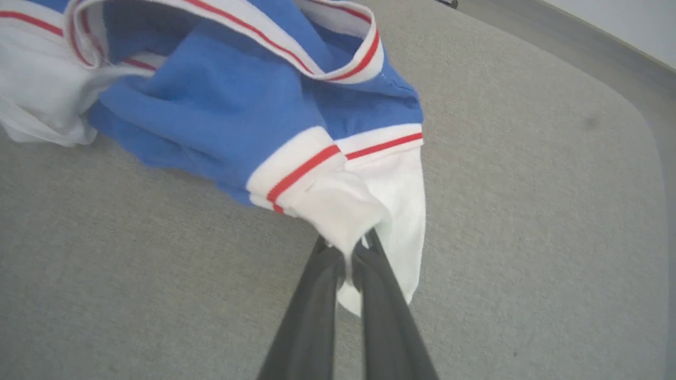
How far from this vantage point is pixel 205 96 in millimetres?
122

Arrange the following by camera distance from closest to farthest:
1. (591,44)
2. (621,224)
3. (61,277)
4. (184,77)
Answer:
(184,77) → (61,277) → (621,224) → (591,44)

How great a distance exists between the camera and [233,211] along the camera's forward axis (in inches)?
6.67

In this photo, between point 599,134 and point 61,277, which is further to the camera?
point 599,134

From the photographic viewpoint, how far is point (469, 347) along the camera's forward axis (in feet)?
0.563

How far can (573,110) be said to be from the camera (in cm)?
24.6

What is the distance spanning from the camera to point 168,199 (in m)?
0.165

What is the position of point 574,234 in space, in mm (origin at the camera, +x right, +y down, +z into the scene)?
(195, 37, 208)

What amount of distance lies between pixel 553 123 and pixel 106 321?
37.3 cm

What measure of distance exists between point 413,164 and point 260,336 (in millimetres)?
141

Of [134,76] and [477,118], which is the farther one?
[477,118]

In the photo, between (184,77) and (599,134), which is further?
(599,134)

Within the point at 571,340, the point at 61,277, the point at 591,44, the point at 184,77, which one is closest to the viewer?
the point at 184,77

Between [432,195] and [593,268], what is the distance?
0.150m

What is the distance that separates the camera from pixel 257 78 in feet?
0.400

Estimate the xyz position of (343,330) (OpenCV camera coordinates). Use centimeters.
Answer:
(0.4, 8.7, 15.9)

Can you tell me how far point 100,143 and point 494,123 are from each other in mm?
298

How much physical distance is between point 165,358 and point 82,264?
0.247 feet

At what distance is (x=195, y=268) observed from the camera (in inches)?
6.28

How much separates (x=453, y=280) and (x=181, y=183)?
0.637ft

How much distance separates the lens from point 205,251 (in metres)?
0.162

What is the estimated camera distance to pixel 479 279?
0.603 ft

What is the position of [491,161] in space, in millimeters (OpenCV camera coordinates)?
(126, -22, 211)
